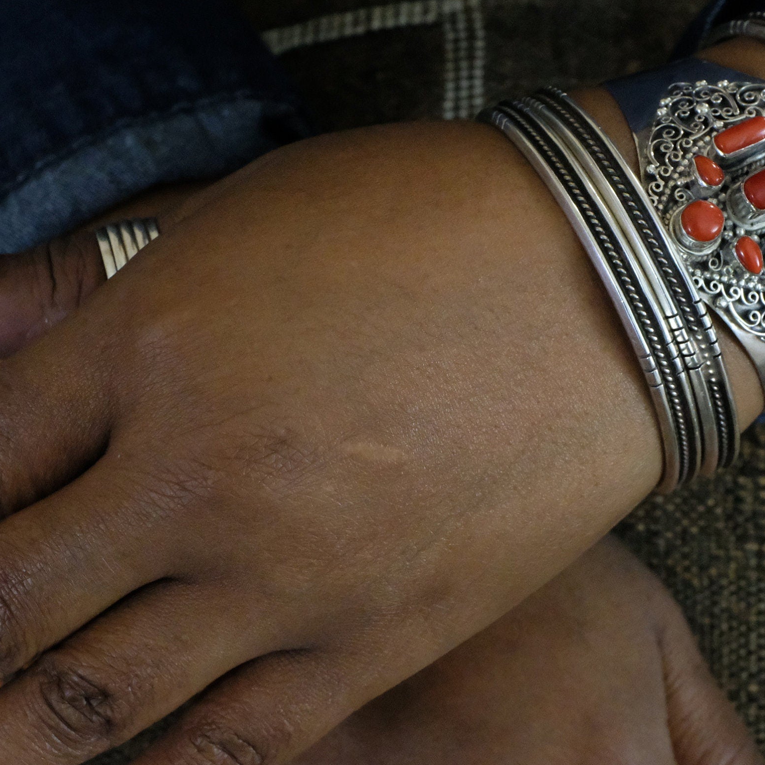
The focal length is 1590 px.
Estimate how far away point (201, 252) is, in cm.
26.0
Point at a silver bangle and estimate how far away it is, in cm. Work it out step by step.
Position in the image: (613, 279)
Endpoints: (524, 101), (696, 469)
Size in the image = sqrt((696 - 524)**2 + (469 - 101)**2) = 406 px
Physical size ~ 6.7 cm
Depth = focal length * physical size / size in the image = 1590 * 6.7 / 406 = 26.2 cm
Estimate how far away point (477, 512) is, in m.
0.264
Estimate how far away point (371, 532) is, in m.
0.258
